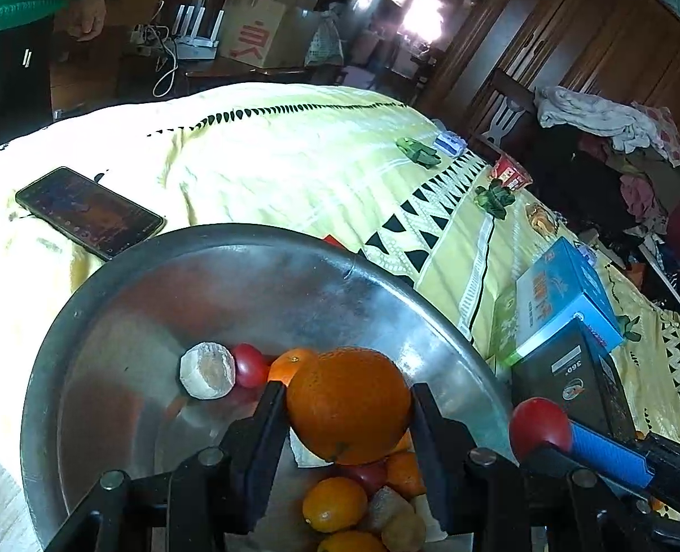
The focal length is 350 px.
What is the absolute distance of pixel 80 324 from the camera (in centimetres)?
11.6

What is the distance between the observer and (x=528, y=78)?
1589mm

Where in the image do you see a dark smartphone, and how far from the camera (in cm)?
[91, 211], 25.3 cm

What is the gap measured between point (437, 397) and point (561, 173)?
5.151 feet

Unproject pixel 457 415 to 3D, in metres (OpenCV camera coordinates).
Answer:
(0.090, 0.107, 0.240)

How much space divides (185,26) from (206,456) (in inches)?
60.79

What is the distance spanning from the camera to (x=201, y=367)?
184 mm

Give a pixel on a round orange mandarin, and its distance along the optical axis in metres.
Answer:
[350, 405], 0.095 metres

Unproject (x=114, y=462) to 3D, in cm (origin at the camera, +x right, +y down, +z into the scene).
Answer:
(-10.7, 8.4, 12.0)

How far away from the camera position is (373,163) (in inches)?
24.49

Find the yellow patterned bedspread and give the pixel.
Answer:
[298,154]

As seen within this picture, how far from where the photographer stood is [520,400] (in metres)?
0.28

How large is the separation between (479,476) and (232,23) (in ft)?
5.62

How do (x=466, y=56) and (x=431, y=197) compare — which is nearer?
(x=431, y=197)

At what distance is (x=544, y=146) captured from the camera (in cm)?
137.5

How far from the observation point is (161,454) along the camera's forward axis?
0.16 metres

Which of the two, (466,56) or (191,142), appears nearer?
(191,142)

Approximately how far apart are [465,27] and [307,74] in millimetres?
999

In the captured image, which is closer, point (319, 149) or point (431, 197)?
point (319, 149)

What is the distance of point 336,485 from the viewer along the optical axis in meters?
0.17
